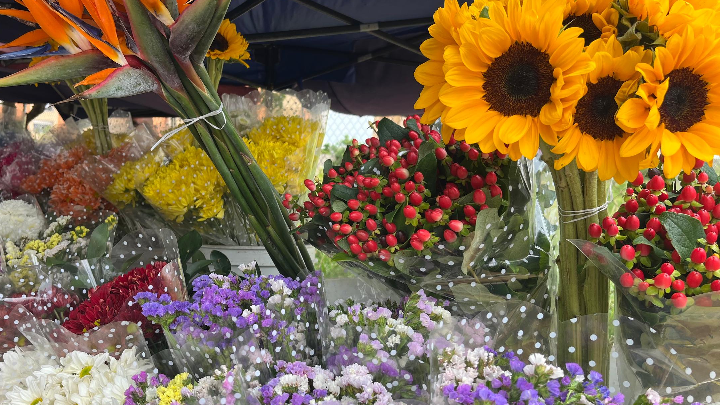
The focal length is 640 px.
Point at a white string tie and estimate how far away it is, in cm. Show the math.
Pixel: (190, 123)
Edges: (149, 148), (223, 112)
Apparent size = sqrt((223 - 149)^2 + (148 - 112)^2) = 82 px
Actual size ≈ 9.2 cm
Distance = focal length * actual size / apparent size = 640 * 9.2 / 82 = 71.8 cm
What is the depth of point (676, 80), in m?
0.458
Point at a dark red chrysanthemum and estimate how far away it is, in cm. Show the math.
Pixel: (118, 302)
Edges: (66, 328), (165, 265)
Apparent size = sqrt((165 - 66)^2 + (328 - 265)^2) = 117 px
Actual size ≈ 13.4 cm
Distance = focal length * actual size / apparent size = 640 * 13.4 / 117 = 73.3 cm
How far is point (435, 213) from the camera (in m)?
0.584
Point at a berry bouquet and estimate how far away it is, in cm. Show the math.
Pixel: (429, 216)
Edges: (309, 180), (547, 249)
Apparent size = sqrt((547 - 309)^2 + (249 - 180)^2) = 248 px
Actual size ≈ 24.6 cm
Distance = focal length * actual size / apparent size = 640 * 24.6 / 248 = 63.5 cm
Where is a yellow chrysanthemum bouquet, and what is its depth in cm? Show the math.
Pixel: (270, 147)
Edges: (164, 217), (328, 101)
Apparent size = sqrt((328 - 164)^2 + (217 - 101)^2) = 201 px
Actual size ≈ 34.7 cm
Distance = focal length * actual size / apparent size = 640 * 34.7 / 201 = 110.5 cm
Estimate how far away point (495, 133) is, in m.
0.493
